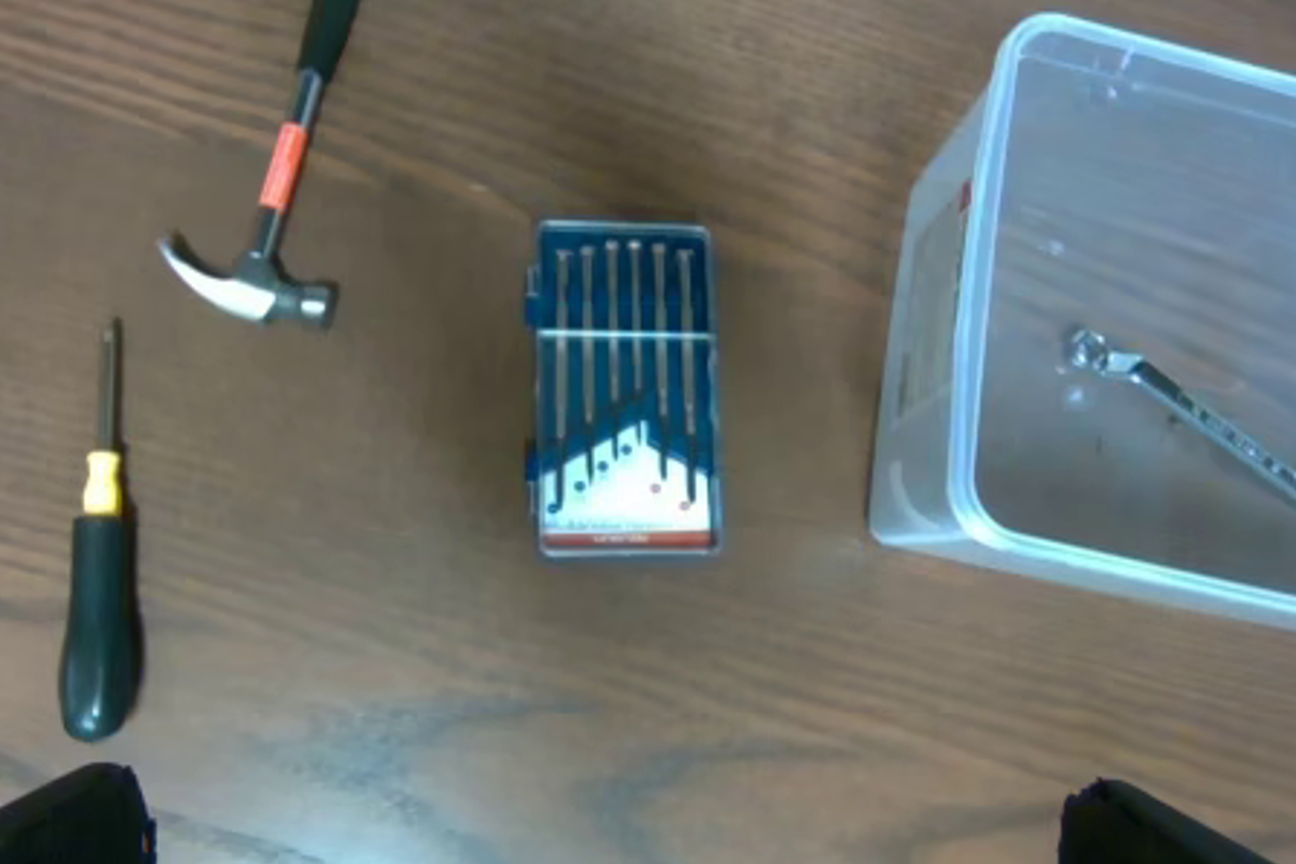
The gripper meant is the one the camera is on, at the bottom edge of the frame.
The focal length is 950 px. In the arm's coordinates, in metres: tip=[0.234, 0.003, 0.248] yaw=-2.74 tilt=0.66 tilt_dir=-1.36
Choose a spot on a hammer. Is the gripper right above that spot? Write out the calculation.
Hammer: pixel (259, 291)
Where the gripper would land: (500, 716)
Offset right in the image ≈ -0.095 m
Offset up in the image ≈ 0.154 m
Image right, in the arm's axes = (cos(yaw), sin(yaw)) = (cos(-2.74), sin(-2.74)) = (-0.920, -0.391)
Image up, in the arm's axes = (-sin(yaw), cos(yaw)) = (0.391, -0.920)
Move = offset right × image right + offset up × image up = -0.095 × (-0.920, -0.391) + 0.154 × (0.391, -0.920) = (0.148, -0.105) m
Target = tip + move = (0.234, 0.003) + (0.148, -0.105) = (0.382, -0.102) m
Distance to move = √(0.148² + (-0.105)²) = 0.181 m
Lined up (within 0.02 m)? 0.181 ≥ 0.02, so no
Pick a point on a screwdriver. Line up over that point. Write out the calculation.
Screwdriver: pixel (102, 595)
Where the gripper would land: (500, 716)
Offset right in the image ≈ -0.138 m
Offset up in the image ≈ 0.040 m
Image right, in the arm's axes = (cos(yaw), sin(yaw)) = (cos(-2.74), sin(-2.74)) = (-0.920, -0.391)
Image up, in the arm's axes = (-sin(yaw), cos(yaw)) = (0.391, -0.920)
Move = offset right × image right + offset up × image up = -0.138 × (-0.920, -0.391) + 0.040 × (0.391, -0.920) = (0.143, 0.017) m
Target = tip + move = (0.234, 0.003) + (0.143, 0.017) = (0.377, 0.020) m
Distance to move = √(0.143² + 0.017²) = 0.144 m
Lined up before the move (within 0.02 m)? 0.144 ≥ 0.02, so no
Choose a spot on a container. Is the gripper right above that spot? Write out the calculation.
Container: pixel (1204, 392)
Where the gripper would land: (500, 716)
Offset right in the image ≈ 0.301 m
Offset up in the image ≈ 0.138 m
Image right, in the arm's axes = (cos(yaw), sin(yaw)) = (cos(-2.74), sin(-2.74)) = (-0.920, -0.391)
Image up, in the arm's axes = (-sin(yaw), cos(yaw)) = (0.391, -0.920)
Move = offset right × image right + offset up × image up = 0.301 × (-0.920, -0.391) + 0.138 × (0.391, -0.920) = (-0.223, -0.245) m
Target = tip + move = (0.234, 0.003) + (-0.223, -0.245) = (0.011, -0.242) m
Distance to move = √((-0.223)² + (-0.245)²) = 0.331 m
Lined up (within 0.02 m)? 0.331 ≥ 0.02, so no
